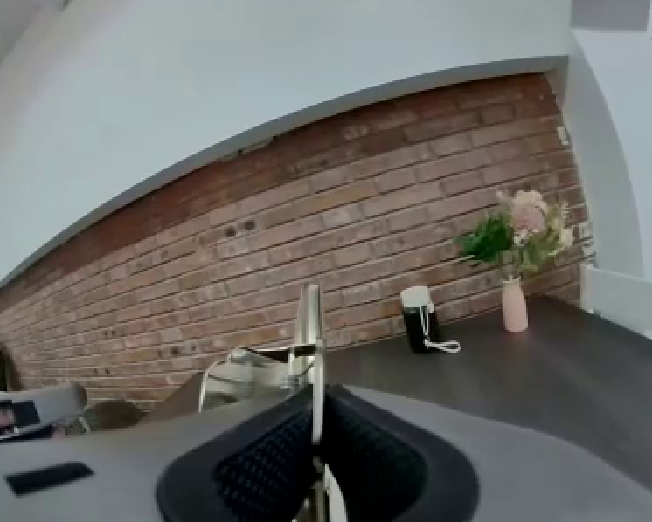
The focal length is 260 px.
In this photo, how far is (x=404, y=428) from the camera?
0.229 feet

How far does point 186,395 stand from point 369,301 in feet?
2.06

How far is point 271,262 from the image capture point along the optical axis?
79.7 cm

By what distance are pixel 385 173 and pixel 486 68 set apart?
0.41 metres

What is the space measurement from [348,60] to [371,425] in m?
0.74

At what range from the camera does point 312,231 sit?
0.77m

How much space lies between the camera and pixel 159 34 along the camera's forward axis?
24.68 inches

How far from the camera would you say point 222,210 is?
2.637 feet

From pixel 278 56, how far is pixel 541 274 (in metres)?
0.98

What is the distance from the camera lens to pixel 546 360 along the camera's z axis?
1.319ft

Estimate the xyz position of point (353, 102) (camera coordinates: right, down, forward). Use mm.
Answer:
(74, -418, 626)

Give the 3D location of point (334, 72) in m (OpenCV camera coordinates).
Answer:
(0.022, -0.472, 0.573)

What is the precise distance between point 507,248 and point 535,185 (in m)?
0.32

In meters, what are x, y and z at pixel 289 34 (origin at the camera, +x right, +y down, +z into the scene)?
(-0.099, -0.615, 0.574)

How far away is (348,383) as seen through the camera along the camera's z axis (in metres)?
0.58

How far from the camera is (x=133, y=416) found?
2.853 feet

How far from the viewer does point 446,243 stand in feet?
2.33

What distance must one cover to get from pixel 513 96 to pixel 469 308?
66.6 centimetres

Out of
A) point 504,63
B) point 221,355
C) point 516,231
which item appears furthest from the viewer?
point 221,355

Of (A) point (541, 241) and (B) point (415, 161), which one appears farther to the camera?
(B) point (415, 161)

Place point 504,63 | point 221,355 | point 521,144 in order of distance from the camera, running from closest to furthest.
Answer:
point 504,63 → point 521,144 → point 221,355

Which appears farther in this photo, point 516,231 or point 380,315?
point 380,315

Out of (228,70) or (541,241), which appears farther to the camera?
(228,70)
